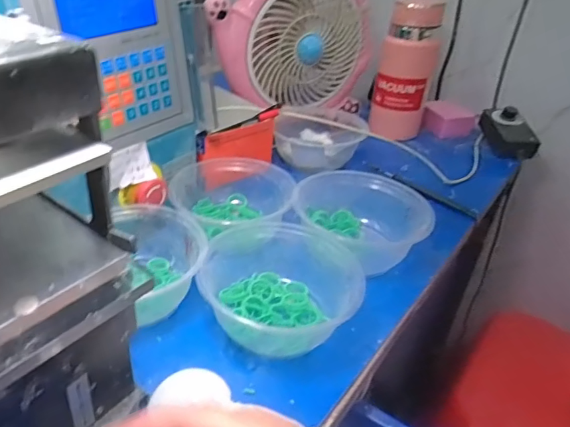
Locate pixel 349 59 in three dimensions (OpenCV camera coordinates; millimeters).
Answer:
(98, -243, 761)

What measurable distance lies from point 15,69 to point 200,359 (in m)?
0.279

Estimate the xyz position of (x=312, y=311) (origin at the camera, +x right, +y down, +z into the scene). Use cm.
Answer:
(2.2, 8.5, 41.4)

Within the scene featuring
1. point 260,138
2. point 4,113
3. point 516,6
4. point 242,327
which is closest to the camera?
point 4,113

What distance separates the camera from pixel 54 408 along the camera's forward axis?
0.892 ft

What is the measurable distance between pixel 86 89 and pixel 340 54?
572 millimetres

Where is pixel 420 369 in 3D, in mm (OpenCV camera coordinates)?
(300, 354, 1132)

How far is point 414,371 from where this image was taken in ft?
3.773

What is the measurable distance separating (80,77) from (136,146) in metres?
0.267

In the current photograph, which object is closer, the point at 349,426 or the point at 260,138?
the point at 349,426

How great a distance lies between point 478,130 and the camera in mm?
791

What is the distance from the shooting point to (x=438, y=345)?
1048mm

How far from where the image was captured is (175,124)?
0.490 meters

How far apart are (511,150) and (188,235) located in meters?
0.501

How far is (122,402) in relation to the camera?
327 mm

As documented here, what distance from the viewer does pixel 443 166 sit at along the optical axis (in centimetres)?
72.5

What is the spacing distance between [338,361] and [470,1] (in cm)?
62.1

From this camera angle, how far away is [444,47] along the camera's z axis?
78.5 centimetres

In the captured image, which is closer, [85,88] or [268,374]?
[85,88]

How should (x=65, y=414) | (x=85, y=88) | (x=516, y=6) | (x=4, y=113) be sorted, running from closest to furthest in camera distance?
(x=4, y=113), (x=85, y=88), (x=65, y=414), (x=516, y=6)

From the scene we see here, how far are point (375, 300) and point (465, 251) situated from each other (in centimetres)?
49.8

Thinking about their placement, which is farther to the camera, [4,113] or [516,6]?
[516,6]

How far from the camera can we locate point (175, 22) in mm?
461
